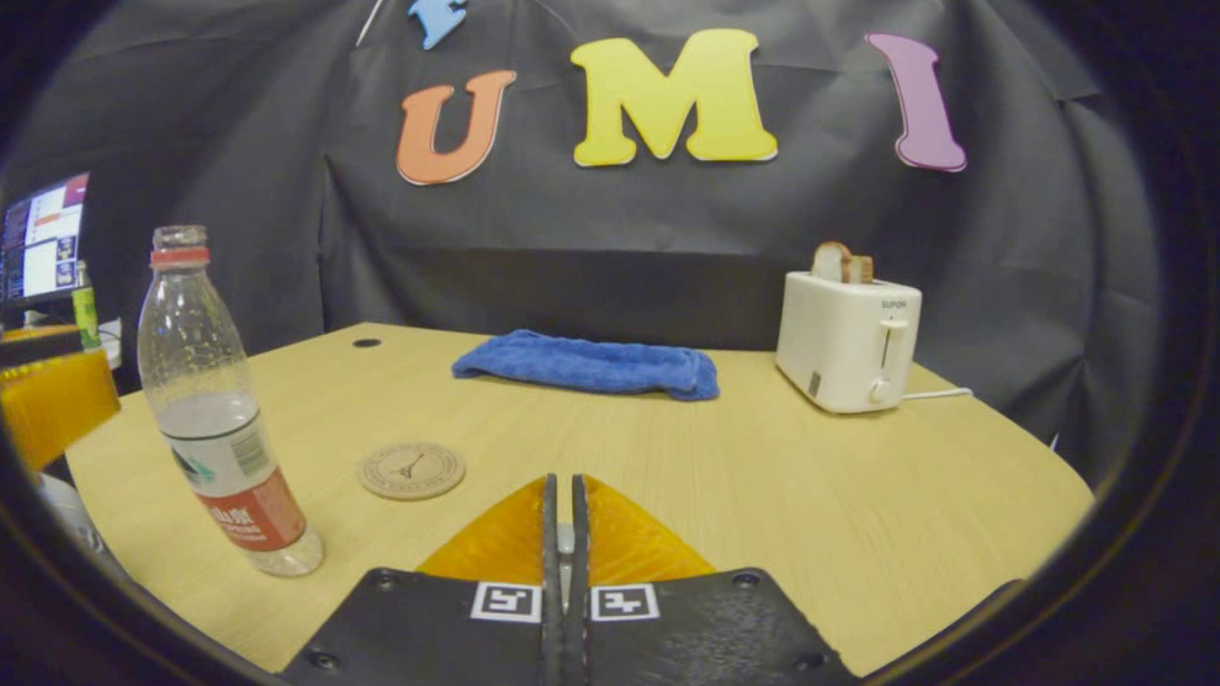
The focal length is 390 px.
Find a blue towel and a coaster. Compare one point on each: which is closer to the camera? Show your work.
Blue towel: at (587, 363), depth ≈ 54.8 cm
Coaster: at (412, 469), depth ≈ 28.2 cm
Comparison: 28.2 < 54.8
Closer to the camera: coaster
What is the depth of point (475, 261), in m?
0.79
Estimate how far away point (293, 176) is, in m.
0.81
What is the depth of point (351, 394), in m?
0.45
